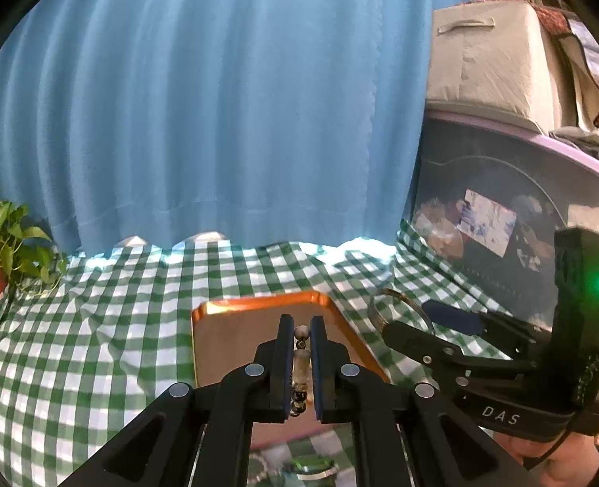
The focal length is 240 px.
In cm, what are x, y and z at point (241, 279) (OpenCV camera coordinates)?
(-11.7, 7.2, 48.1)

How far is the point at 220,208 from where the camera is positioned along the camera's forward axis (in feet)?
1.847

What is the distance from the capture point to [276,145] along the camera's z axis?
0.473m

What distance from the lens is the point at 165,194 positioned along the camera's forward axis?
1.515ft

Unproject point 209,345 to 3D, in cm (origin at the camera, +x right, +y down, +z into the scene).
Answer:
(-13.7, 15.2, 32.9)

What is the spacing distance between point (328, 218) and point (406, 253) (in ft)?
0.950

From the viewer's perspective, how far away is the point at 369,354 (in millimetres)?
326

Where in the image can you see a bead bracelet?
(301, 362)

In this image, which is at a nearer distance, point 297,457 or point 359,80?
point 297,457

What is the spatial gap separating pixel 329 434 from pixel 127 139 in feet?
2.098

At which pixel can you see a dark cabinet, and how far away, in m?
(497,211), 0.412 m

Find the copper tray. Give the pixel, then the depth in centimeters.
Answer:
[235, 338], 35.1 centimeters

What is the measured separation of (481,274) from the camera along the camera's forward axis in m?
0.471

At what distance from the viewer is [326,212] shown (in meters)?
0.574

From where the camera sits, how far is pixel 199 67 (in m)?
0.384

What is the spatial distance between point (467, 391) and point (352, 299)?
403 millimetres

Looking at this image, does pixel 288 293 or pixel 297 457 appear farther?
pixel 288 293

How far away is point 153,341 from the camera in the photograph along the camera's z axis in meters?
0.305

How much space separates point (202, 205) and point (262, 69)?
1.118ft

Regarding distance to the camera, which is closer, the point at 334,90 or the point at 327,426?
the point at 327,426
